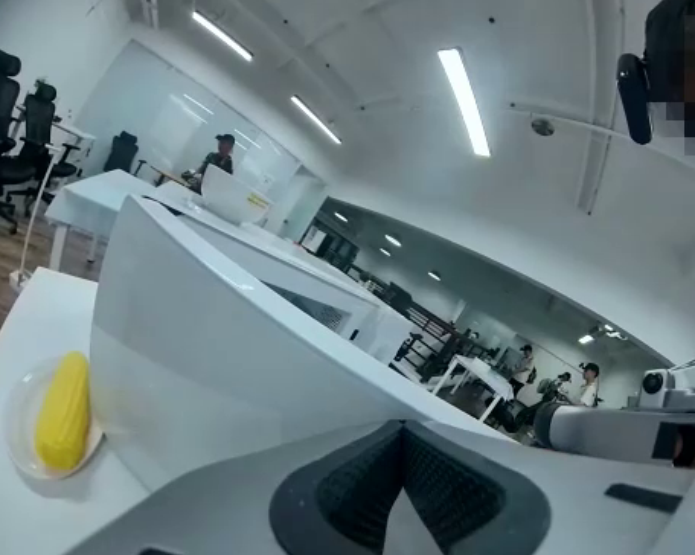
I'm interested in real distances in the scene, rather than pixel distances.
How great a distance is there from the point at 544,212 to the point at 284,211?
5.151 meters

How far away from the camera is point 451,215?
3440mm

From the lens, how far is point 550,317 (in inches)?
132.57

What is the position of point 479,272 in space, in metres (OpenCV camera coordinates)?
(2.655, -0.168, 4.194)

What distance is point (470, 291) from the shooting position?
13.874 feet

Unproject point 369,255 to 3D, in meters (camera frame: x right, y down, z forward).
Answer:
(0.526, -0.545, 5.633)

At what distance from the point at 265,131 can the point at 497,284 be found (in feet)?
18.689

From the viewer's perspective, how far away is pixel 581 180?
1799 mm

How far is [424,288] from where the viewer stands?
476.5 centimetres

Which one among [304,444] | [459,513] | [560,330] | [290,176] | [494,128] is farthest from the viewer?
[290,176]

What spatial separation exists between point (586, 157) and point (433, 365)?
330.7 cm

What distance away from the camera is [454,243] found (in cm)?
331.1

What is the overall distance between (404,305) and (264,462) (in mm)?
2176

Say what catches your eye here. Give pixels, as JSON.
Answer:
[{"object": "door", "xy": [220, 334]}]

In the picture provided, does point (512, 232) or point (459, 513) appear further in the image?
point (512, 232)

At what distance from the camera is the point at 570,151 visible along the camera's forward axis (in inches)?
70.89

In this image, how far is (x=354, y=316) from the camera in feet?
1.249

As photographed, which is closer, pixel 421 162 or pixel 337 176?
pixel 421 162
